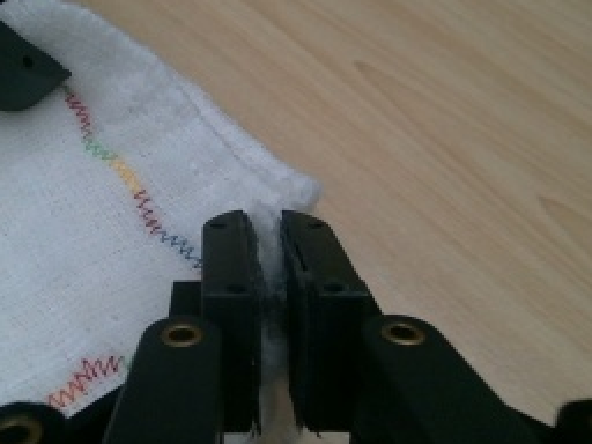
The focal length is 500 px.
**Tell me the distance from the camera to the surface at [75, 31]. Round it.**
The z-distance from the camera to the surface at [75, 31] is 11 centimetres.

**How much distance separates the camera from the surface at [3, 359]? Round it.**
The depth of the surface at [3, 359] is 9 centimetres.

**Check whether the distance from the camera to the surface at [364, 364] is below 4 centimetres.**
No.

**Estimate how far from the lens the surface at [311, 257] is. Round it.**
From the lens, the surface at [311, 257] is about 8 centimetres away.

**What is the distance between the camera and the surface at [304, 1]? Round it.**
The estimated depth of the surface at [304, 1] from the camera is 20 centimetres.

